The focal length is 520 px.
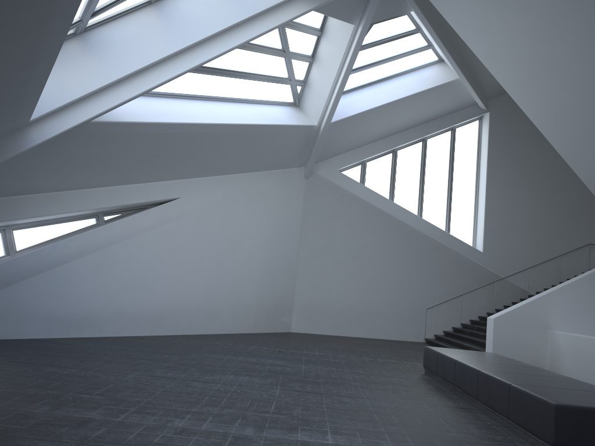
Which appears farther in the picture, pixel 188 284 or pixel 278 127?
pixel 278 127

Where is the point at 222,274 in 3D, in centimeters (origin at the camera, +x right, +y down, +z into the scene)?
(-222, 153, 1518)

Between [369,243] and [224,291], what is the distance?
256 inches

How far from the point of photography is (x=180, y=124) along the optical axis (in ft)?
40.4

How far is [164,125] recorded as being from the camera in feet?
39.2

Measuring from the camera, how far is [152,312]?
12972 mm

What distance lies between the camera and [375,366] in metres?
11.2

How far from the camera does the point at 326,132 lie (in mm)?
17871

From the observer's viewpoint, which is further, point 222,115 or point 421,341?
point 421,341

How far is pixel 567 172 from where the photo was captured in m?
22.1

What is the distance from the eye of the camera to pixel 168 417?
5.46 meters

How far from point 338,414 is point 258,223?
35.1 feet

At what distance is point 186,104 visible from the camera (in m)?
13.1

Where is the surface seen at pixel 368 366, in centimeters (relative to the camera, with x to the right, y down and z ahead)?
(154, 310, 1117)

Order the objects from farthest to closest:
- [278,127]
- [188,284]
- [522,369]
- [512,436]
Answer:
[278,127], [188,284], [522,369], [512,436]

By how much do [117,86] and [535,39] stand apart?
8544 mm

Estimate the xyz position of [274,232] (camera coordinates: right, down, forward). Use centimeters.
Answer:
(-77, 32, 1737)

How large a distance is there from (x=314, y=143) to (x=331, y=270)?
15.3 ft

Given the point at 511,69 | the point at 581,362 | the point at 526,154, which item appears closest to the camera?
the point at 581,362

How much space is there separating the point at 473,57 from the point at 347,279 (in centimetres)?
914

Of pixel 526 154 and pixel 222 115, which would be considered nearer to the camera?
pixel 222 115

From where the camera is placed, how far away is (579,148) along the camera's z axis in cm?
1325

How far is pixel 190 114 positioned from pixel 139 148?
1660 mm
